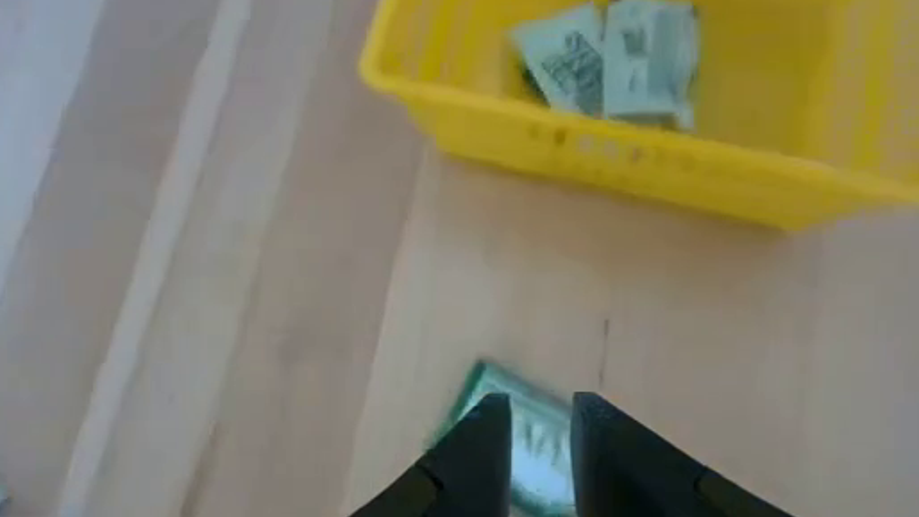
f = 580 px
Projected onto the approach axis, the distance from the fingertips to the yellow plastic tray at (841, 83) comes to 10.5cm.
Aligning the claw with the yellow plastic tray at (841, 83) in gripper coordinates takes 11.0cm to the right and 6.4cm up.
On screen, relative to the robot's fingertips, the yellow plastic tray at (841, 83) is higher.
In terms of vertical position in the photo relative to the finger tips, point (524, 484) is further down.
